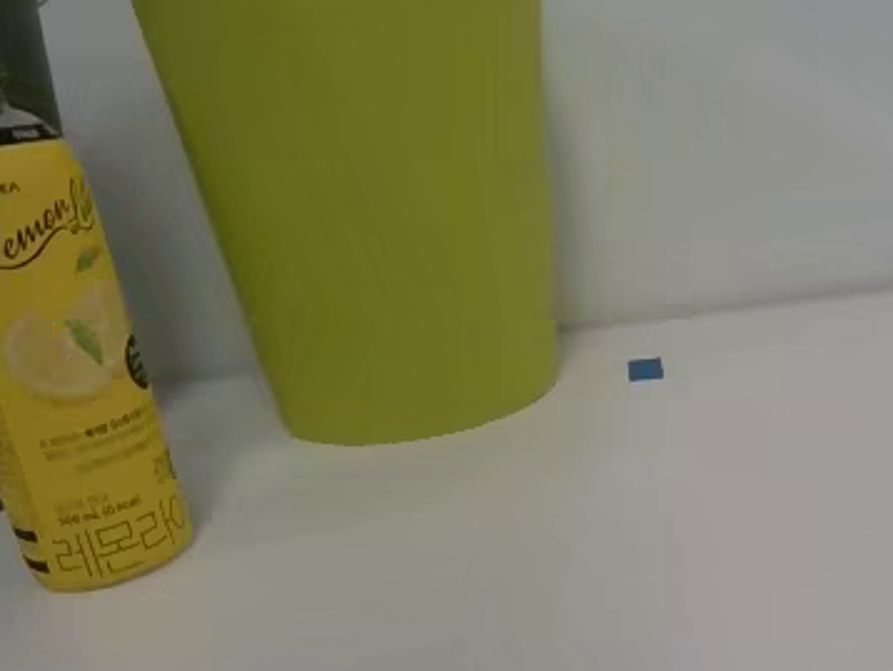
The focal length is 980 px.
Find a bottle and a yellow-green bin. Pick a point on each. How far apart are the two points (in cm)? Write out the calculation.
Bottle: at (66, 415), depth ~ 35.0 cm
Yellow-green bin: at (370, 148), depth ~ 42.7 cm
Gap across the image ~ 15.4 cm
Depth gap = 42.7 - 35.0 = 7.7 cm
Straight-line distance = sqrt(gap across the image**2 + depth gap**2) = sqrt(15.4**2 + 7.7**2) = 17.2 cm
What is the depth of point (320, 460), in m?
0.48
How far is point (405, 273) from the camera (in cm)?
45.4
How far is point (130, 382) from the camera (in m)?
0.37
